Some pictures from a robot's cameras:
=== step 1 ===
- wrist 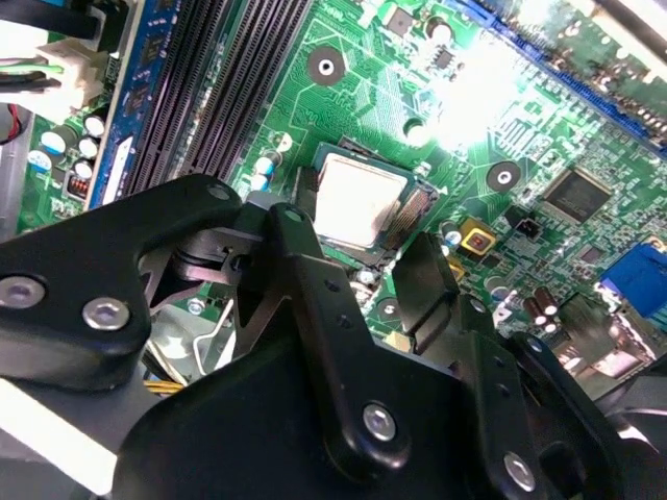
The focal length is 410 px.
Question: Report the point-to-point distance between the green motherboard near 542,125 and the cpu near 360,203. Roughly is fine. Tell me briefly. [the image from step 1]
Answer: About 0.07 m.

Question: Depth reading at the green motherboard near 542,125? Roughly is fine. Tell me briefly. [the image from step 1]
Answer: About 0.14 m.

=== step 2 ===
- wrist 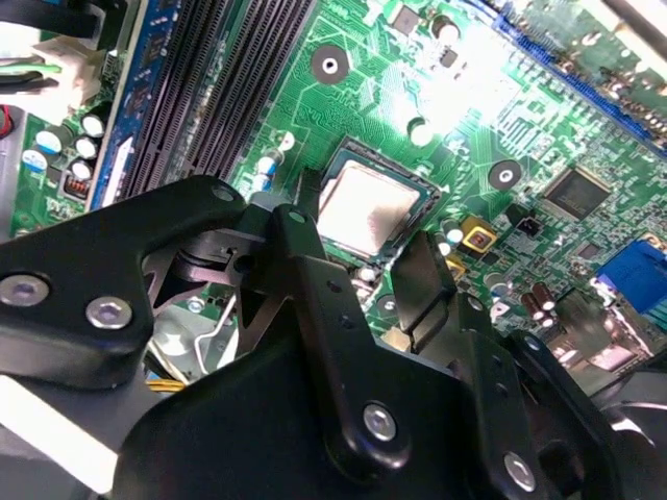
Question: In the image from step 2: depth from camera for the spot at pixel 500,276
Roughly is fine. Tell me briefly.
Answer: I'd say 0.18 m.

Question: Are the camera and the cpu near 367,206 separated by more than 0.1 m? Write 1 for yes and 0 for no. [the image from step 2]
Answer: 1

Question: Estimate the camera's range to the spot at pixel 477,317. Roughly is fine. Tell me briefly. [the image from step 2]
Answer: Estimated at 0.12 m.

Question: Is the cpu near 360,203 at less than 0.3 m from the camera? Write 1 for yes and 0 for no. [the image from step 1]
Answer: 1

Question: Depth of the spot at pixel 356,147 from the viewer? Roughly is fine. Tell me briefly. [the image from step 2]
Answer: Somewhere near 0.14 m.

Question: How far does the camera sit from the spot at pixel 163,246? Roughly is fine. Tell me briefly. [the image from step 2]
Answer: That's 0.08 m.

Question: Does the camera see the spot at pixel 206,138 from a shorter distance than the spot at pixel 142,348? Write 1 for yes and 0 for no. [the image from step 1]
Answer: 0

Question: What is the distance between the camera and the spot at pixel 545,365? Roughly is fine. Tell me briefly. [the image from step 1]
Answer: Somewhere near 0.11 m.

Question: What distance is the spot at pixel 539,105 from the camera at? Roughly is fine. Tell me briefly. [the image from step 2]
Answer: Its depth is about 0.14 m.

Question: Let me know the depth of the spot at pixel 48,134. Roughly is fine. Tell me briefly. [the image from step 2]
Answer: 0.13 m from the camera.

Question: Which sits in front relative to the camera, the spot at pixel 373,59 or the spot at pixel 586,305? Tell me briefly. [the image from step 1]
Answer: That would be the spot at pixel 373,59.

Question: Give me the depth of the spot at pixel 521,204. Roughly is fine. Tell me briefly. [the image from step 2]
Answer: The depth is 0.16 m.

